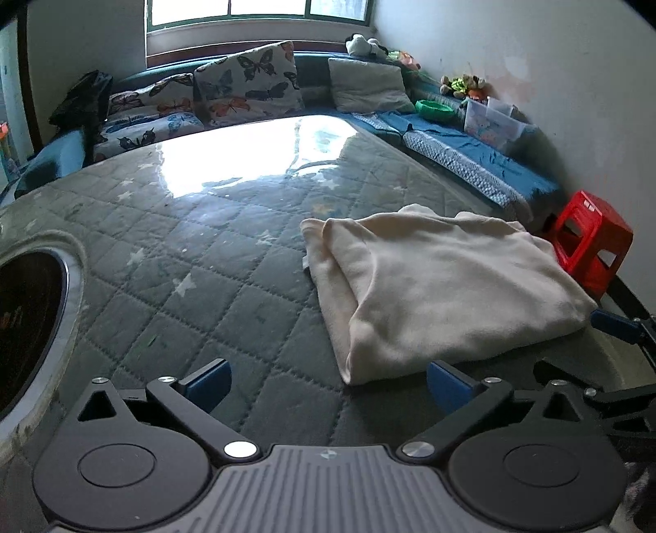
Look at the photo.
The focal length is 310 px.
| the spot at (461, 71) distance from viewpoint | 1660mm |
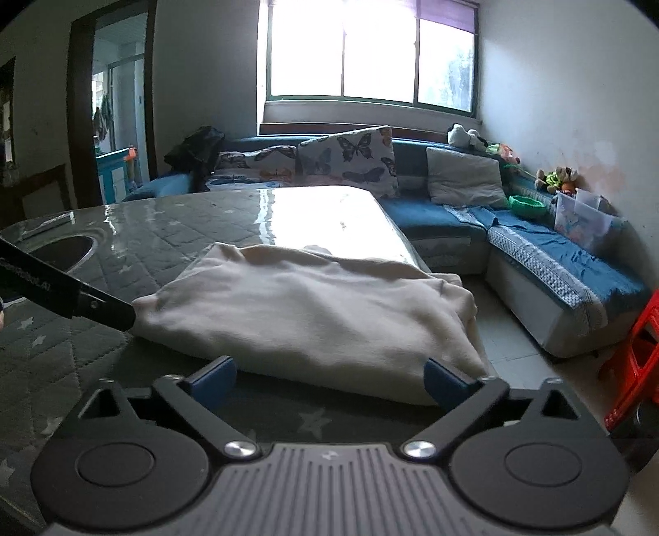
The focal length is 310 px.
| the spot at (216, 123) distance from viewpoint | 1752mm |
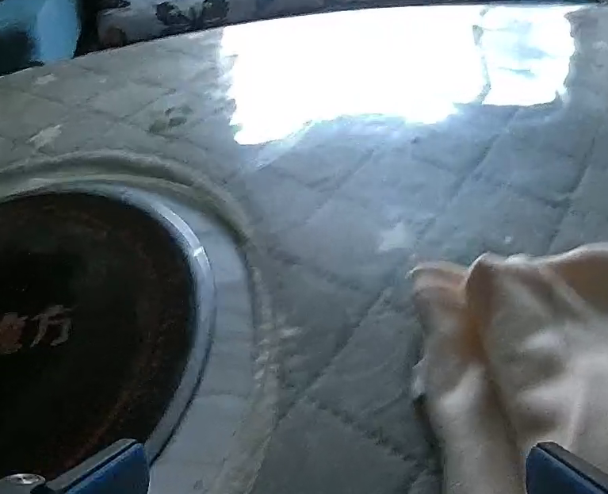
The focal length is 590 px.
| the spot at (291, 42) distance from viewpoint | 461mm |
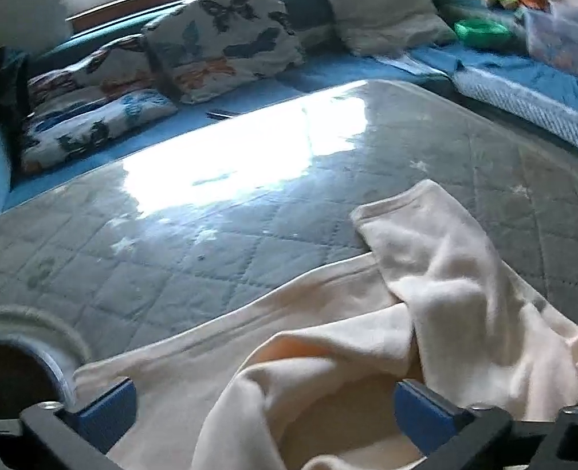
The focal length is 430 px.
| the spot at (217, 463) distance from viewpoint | 161mm |
